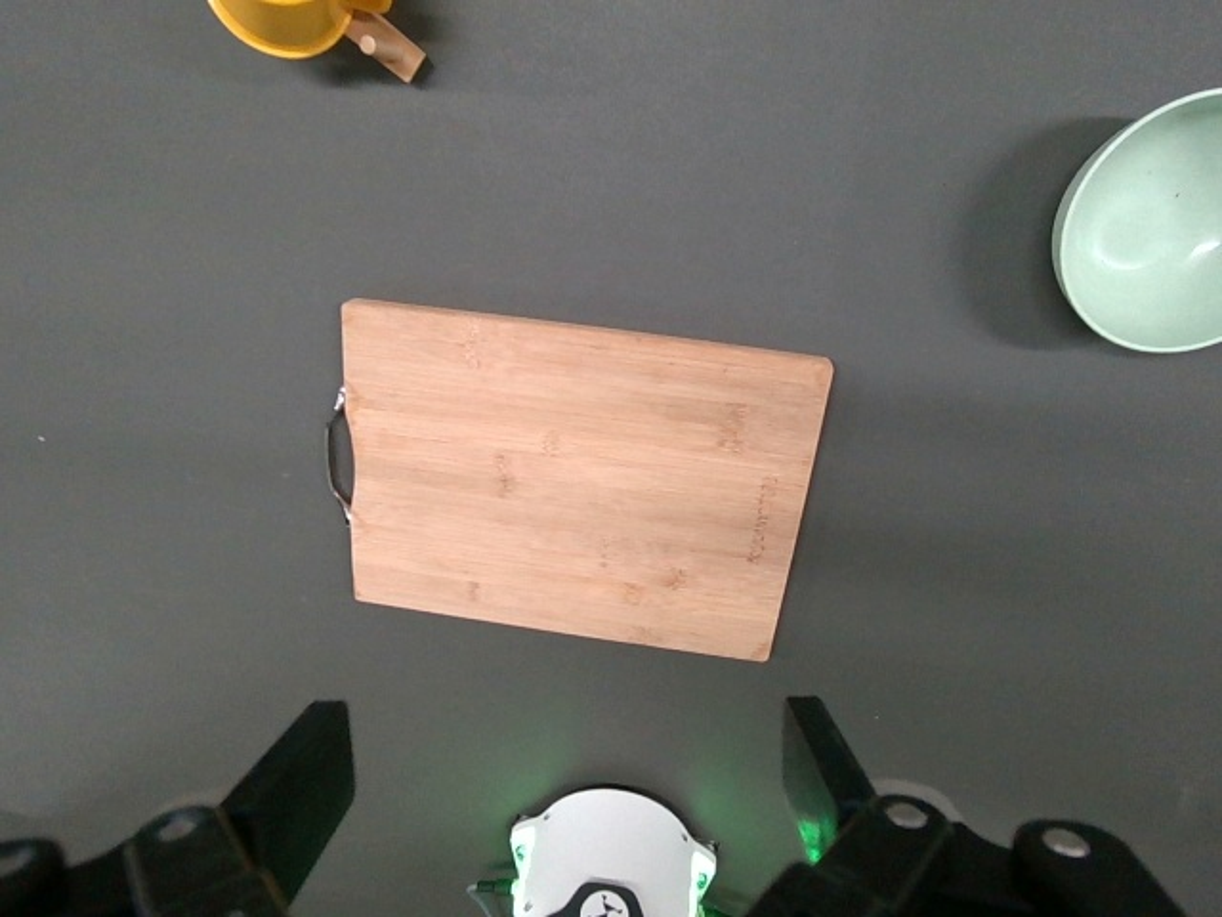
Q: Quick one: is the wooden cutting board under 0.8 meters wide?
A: Yep.
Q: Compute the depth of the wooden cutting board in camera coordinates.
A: Approximately 0.528 meters.
